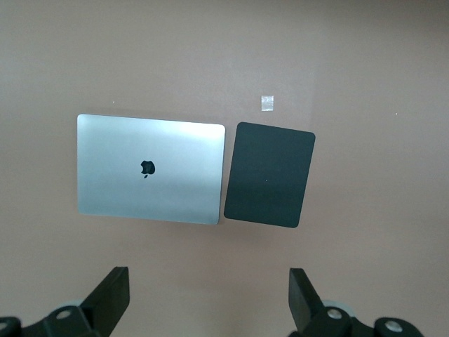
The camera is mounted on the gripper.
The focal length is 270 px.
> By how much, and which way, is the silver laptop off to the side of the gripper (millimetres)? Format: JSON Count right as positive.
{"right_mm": -153}
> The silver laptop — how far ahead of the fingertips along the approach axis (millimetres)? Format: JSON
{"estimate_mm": 401}
